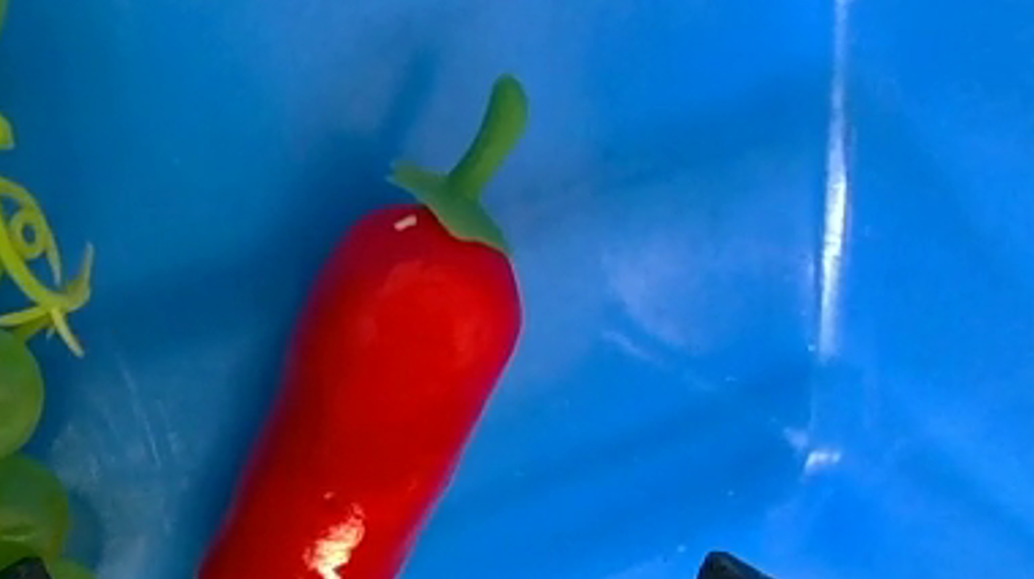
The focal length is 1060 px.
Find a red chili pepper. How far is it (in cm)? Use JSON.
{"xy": [406, 335], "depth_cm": 14.9}
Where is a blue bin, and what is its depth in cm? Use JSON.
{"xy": [866, 199], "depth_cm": 19.0}
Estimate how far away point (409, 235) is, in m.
0.149
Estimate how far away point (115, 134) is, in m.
0.146
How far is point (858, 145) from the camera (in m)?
0.187
